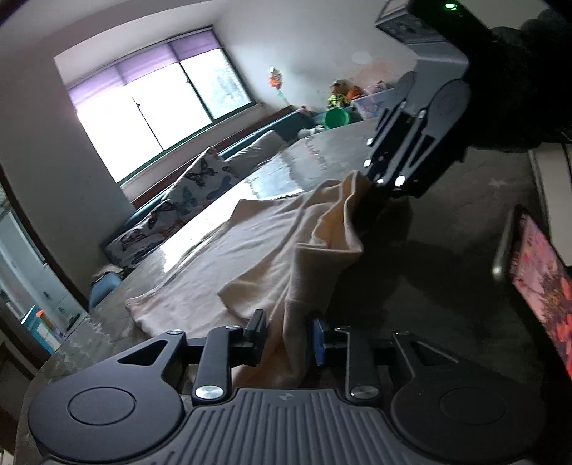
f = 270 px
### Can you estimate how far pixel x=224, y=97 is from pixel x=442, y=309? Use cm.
345.4 centimetres

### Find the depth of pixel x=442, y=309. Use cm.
14.1 centimetres

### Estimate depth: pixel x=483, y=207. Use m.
0.189 metres

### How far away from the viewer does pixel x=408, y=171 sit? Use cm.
15.5 centimetres

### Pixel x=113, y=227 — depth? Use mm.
1747 millimetres

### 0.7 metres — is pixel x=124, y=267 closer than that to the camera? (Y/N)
N

